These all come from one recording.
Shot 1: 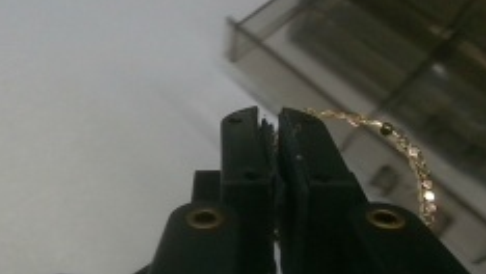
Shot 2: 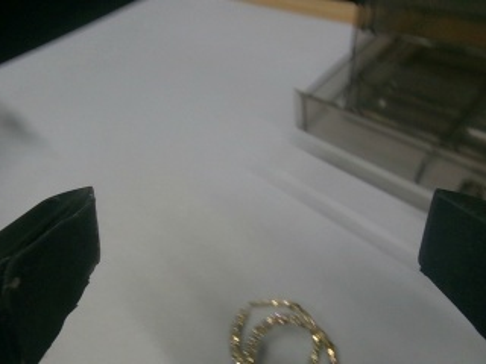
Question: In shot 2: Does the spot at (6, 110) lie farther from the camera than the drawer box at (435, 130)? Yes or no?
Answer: Yes

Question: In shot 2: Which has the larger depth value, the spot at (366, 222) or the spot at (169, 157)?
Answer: spot at (169, 157)

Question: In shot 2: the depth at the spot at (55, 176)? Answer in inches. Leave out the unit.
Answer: 10.6

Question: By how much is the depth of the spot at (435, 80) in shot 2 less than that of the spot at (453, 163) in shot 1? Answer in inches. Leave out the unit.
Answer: 2.0

